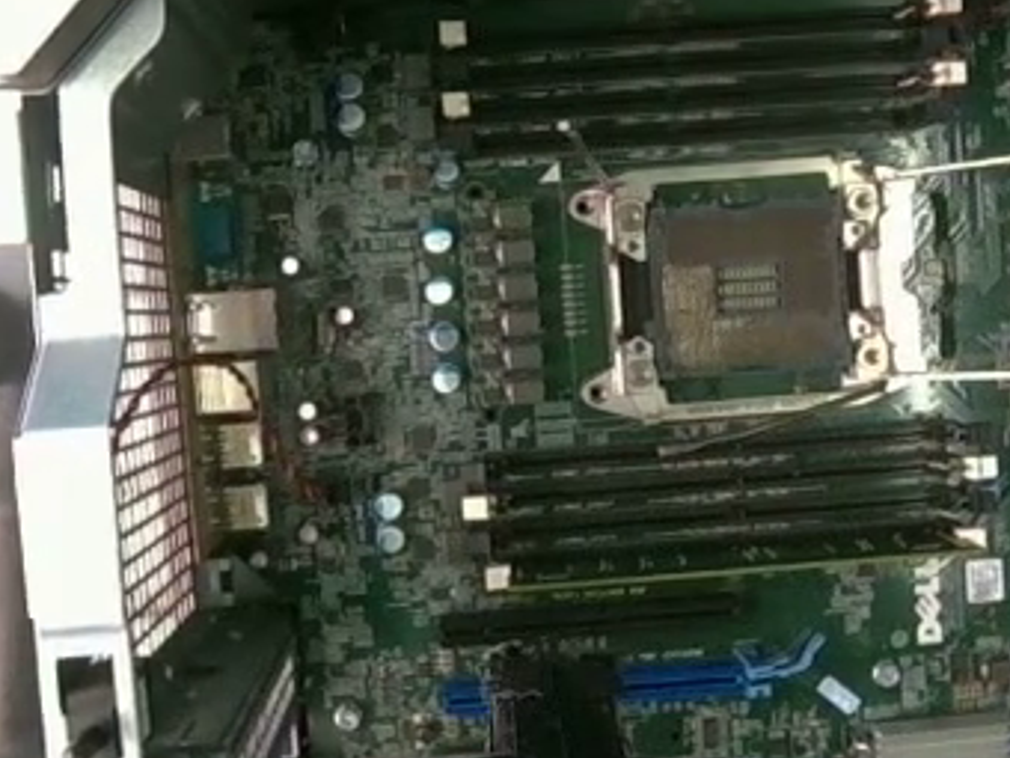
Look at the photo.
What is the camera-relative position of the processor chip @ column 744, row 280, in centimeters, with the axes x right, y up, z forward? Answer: [7.7, 2.0, 35.0]
